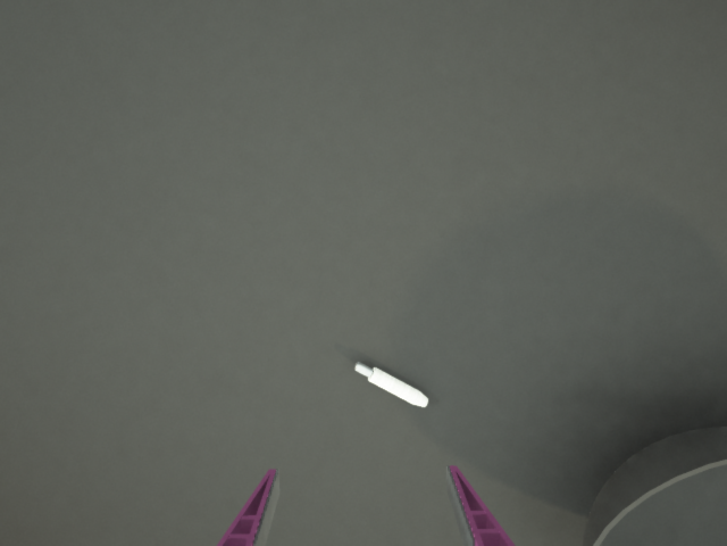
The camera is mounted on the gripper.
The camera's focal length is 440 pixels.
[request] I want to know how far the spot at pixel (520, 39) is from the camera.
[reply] 7.6 in
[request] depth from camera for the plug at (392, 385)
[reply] 10.1 in
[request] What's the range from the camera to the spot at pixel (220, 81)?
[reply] 8.2 in
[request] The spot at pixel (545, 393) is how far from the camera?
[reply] 10.3 in
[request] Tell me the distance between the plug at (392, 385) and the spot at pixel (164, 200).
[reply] 6.4 in
